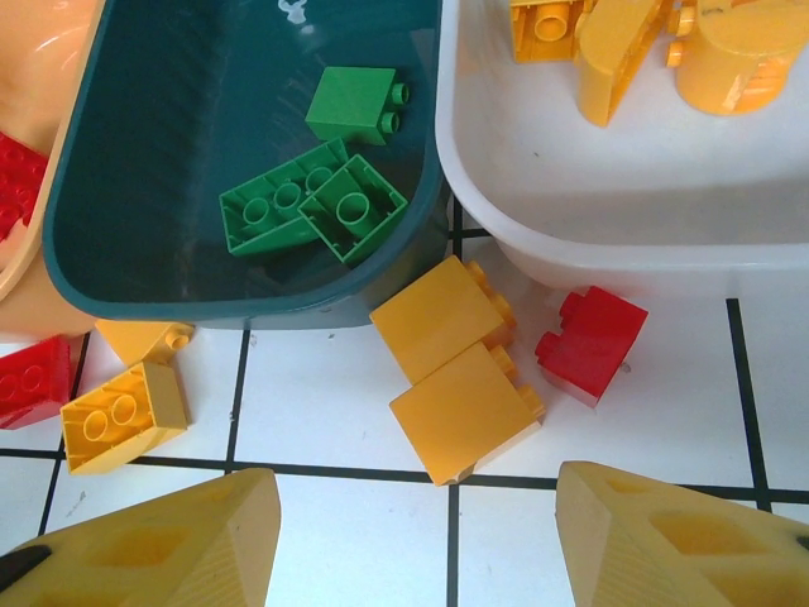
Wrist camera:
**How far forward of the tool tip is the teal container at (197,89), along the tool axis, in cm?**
Roughly 23.3 centimeters ahead of the tips.

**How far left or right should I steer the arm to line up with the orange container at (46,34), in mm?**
Around 247 millimeters left.

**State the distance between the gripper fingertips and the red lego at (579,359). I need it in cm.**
About 8.6 centimeters.

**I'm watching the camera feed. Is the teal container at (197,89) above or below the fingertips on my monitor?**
The teal container at (197,89) appears above the fingertips in the image.

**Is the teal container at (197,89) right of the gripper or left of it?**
That's left.

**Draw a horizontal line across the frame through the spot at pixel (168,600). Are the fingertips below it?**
No.

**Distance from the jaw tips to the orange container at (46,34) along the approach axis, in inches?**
12.5 inches or so.

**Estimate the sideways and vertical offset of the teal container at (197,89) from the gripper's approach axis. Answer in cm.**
Move 11.8 centimeters left and 5.9 centimeters up.

